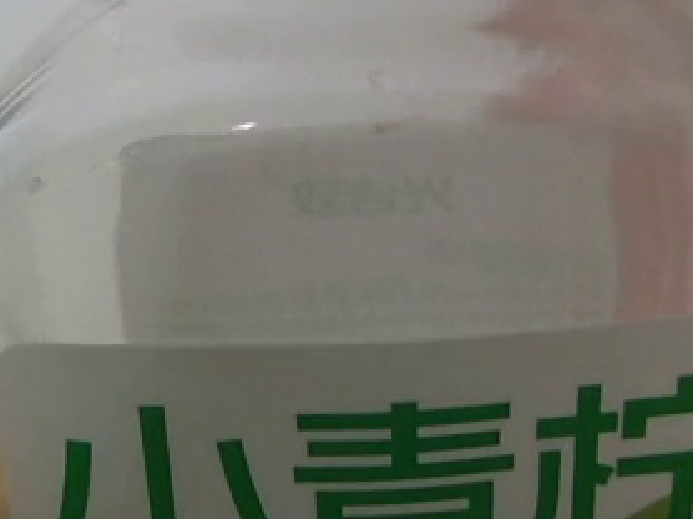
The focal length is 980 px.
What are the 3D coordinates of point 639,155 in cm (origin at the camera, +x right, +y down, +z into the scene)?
(1.8, -0.6, 5.9)

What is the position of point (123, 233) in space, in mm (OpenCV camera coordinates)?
(-13, -2, 59)

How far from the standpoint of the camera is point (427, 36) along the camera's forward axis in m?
0.060

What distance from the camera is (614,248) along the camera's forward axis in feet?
0.195

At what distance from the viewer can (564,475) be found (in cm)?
6.2

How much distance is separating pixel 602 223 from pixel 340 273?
0.016 metres

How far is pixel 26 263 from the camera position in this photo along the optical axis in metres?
0.061

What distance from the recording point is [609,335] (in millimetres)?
59

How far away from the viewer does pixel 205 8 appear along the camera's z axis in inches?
2.51

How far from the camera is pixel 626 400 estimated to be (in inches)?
2.41

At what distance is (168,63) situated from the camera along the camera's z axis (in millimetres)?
61

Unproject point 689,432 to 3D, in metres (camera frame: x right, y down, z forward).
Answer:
(0.022, 0.011, 0.063)

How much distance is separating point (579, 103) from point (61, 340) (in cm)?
3.5

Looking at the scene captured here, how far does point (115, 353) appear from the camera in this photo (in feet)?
0.198

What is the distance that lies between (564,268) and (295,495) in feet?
0.070
